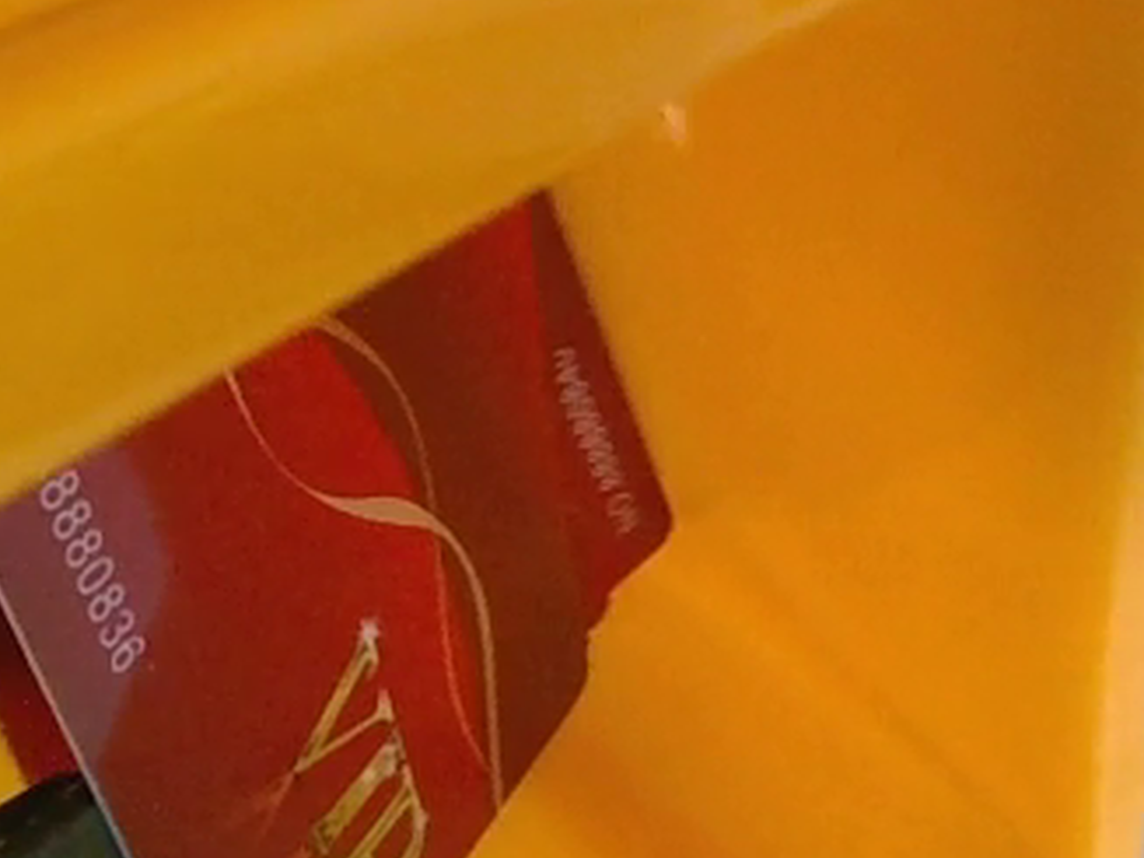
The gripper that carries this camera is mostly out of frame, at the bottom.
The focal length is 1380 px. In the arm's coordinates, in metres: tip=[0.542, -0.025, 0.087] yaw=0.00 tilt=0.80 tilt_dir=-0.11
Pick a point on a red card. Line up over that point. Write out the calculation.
Red card: at (302, 611)
Going straight down, the gripper lands at: (449, 598)
Offset right in the image ≈ -0.014 m
Offset up in the image ≈ 0.009 m
Image right, in the arm's axes = (cos(yaw), sin(yaw)) = (cos(0.00), sin(0.00)) = (1.000, 0.000)
Image up, in the arm's axes = (-sin(yaw), cos(yaw)) = (0.000, 1.000)
Move = offset right * image right + offset up * image up = -0.014 * (1.000, 0.000) + 0.009 * (0.000, 1.000) = (-0.014, 0.009) m
New position = tip + move = (0.542, -0.025) + (-0.014, 0.009) = (0.528, -0.016) m
Length of the move = sqrt((-0.014)^2 + 0.009^2) = 0.017 m
Lined up already (within 0.02 m)? 0.017 < 0.02, so yes
